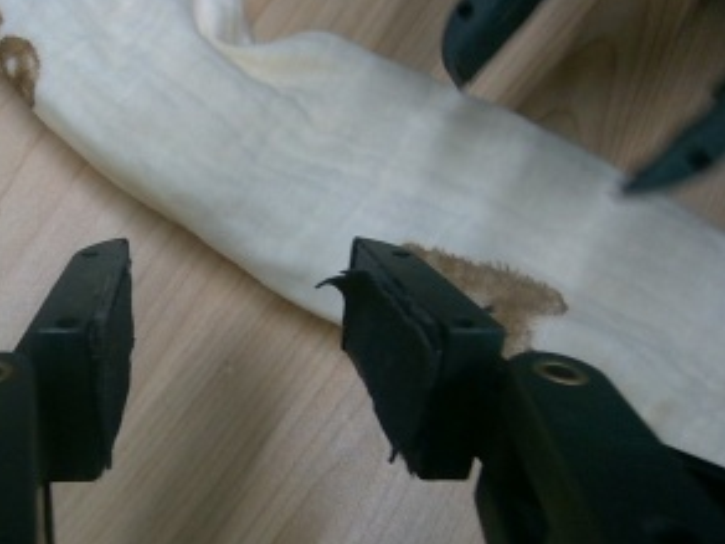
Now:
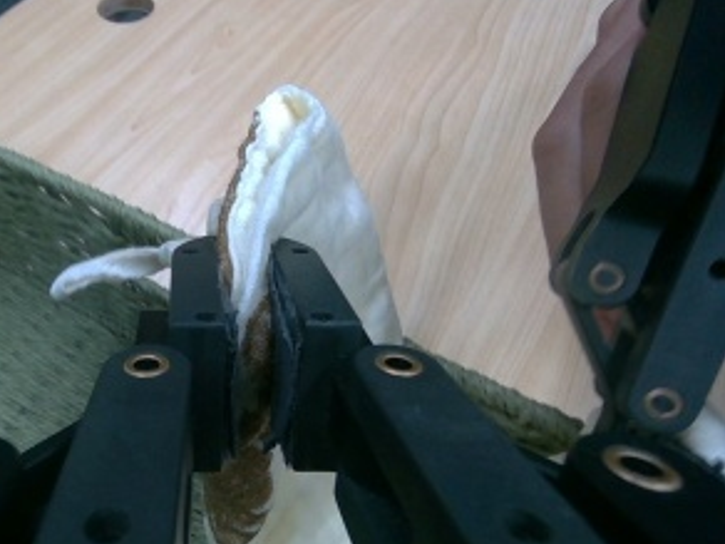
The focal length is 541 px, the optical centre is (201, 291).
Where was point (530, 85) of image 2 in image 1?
out of view
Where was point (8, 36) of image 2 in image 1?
out of view
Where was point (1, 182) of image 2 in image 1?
out of view
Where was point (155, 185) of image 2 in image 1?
out of view
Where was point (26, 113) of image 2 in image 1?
out of view
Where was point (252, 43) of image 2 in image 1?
out of view
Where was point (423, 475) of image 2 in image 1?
on the gripper
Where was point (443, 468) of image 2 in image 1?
on the gripper
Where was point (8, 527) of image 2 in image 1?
on the gripper
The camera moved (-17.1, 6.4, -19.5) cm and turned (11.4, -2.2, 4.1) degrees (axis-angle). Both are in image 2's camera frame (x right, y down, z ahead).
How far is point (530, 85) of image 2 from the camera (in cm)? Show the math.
Match in image 1: out of view, so can't triangulate
Depth ≈ 40.8 cm
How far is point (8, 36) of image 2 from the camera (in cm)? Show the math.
Match in image 1: out of view, so can't triangulate
Depth ≈ 44.7 cm
